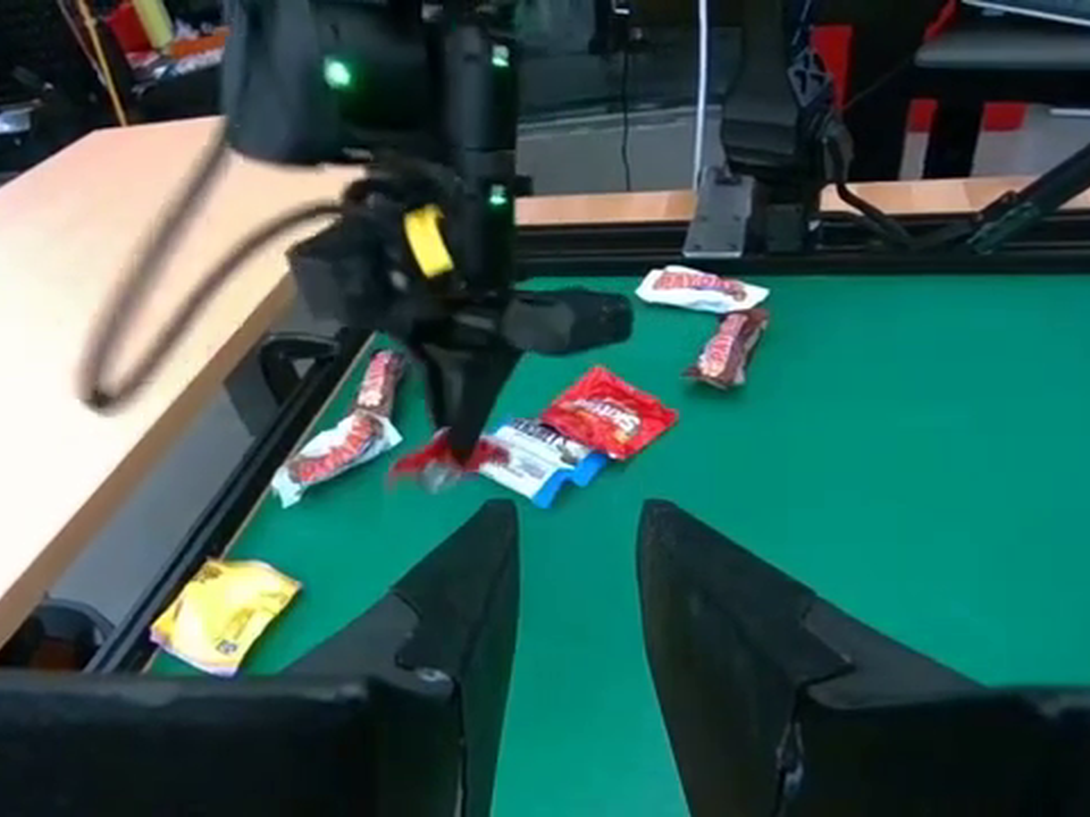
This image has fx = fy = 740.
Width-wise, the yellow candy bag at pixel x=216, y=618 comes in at 7.1 cm.
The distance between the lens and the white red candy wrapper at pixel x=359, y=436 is 53.7 cm.
